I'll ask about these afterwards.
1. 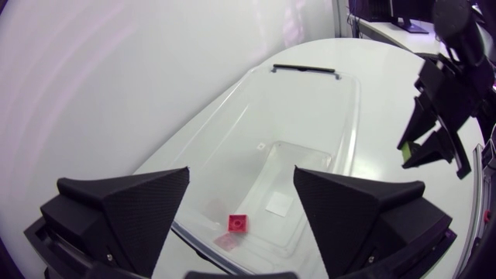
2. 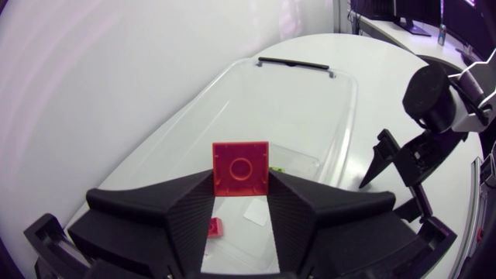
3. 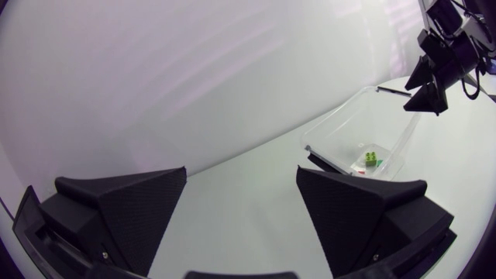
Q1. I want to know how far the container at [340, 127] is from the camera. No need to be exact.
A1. Estimated at 370 millimetres.

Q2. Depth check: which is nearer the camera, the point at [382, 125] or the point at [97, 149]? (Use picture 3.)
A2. Going with the point at [382, 125].

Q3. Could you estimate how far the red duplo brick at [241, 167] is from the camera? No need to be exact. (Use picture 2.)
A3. 102 millimetres or so.

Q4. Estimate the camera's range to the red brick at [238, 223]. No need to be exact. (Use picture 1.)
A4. Around 275 millimetres.

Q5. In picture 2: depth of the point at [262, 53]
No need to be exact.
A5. About 654 millimetres from the camera.

